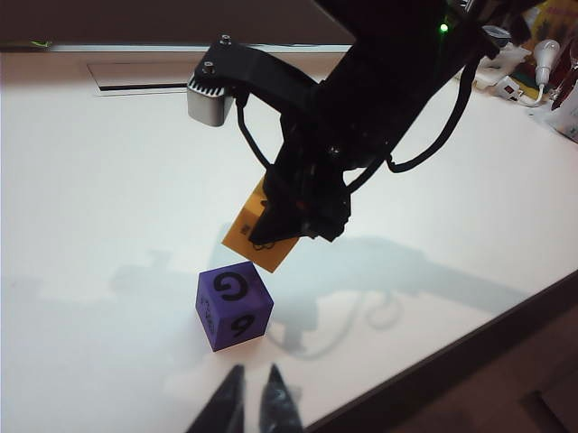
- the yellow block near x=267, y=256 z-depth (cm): 33.5
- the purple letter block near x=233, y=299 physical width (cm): 6.4
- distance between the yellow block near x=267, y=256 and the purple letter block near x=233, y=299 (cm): 4.8
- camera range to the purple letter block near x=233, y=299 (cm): 34.3
